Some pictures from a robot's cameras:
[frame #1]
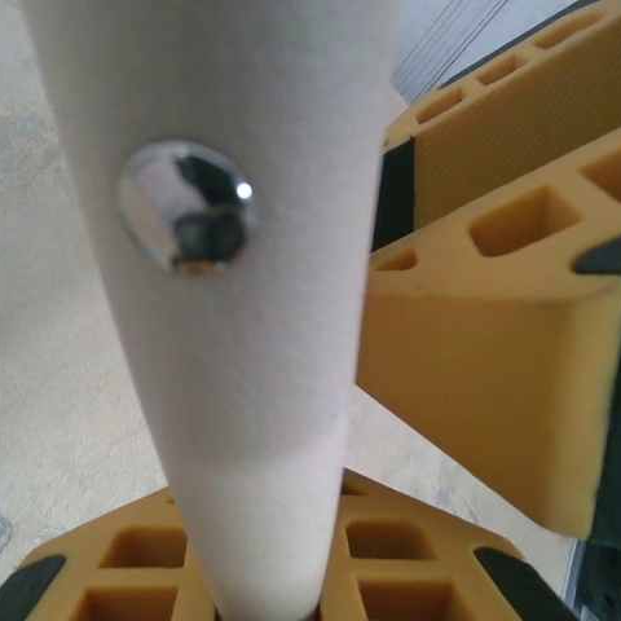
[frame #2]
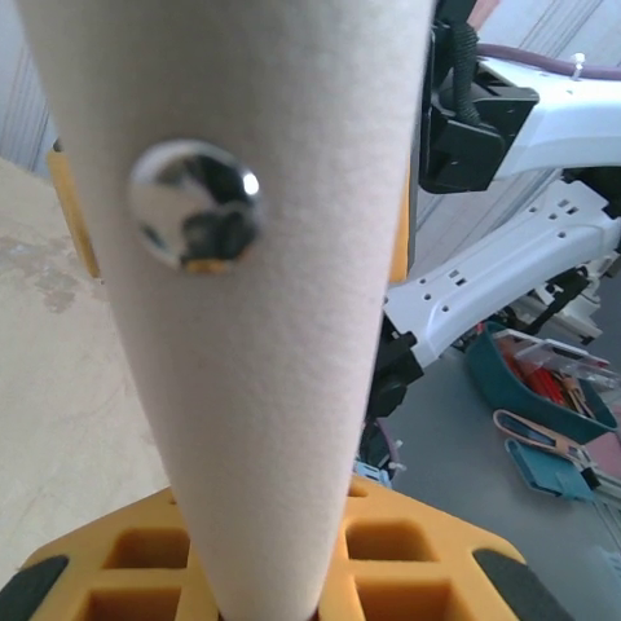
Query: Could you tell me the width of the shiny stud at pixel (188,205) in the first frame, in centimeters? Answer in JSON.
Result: {"estimate_cm": 1.1}
